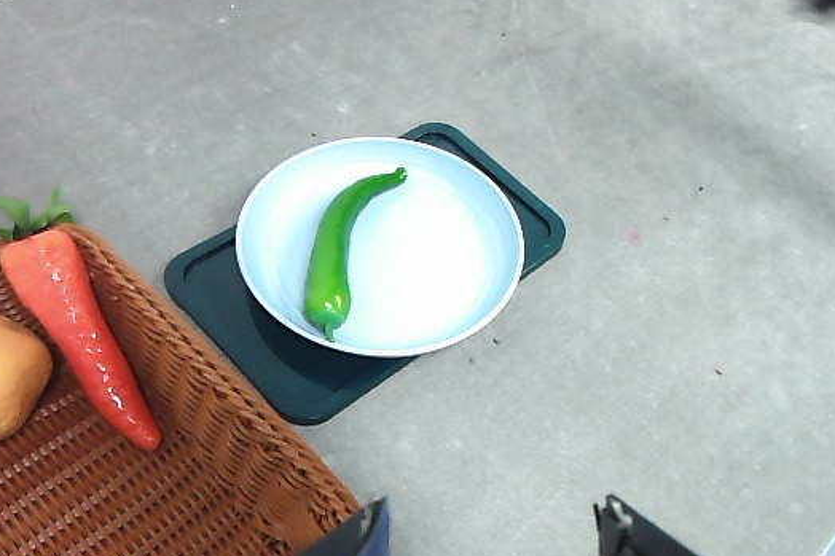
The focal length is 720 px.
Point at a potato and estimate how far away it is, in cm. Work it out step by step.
Pixel: (11, 357)
Edges: (13, 321), (13, 432)
Span in pixels = 432 - 321 = 111 px
Actual span: about 6.2 cm
Depth = focal length * actual span / span in pixels = 720 * 6.2 / 111 = 40.2 cm
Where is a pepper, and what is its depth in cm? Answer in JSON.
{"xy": [327, 290], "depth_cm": 47.9}
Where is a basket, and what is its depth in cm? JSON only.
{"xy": [110, 542], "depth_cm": 39.6}
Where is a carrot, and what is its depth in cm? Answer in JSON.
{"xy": [43, 263], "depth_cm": 40.9}
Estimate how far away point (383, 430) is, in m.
0.47
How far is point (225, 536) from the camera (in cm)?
40.7
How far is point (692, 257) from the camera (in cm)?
58.2
